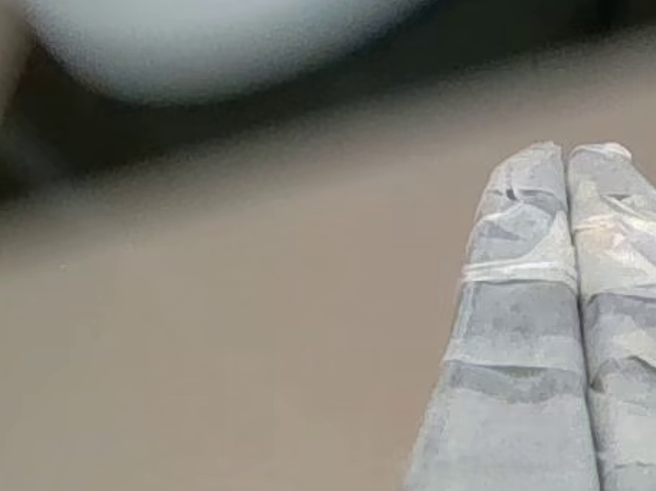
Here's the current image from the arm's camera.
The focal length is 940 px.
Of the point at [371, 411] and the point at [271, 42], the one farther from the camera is the point at [271, 42].
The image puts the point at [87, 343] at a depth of 0.363 meters.
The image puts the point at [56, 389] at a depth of 0.357 meters.
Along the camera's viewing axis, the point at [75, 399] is 0.349 meters out.
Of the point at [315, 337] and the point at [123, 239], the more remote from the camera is the point at [123, 239].
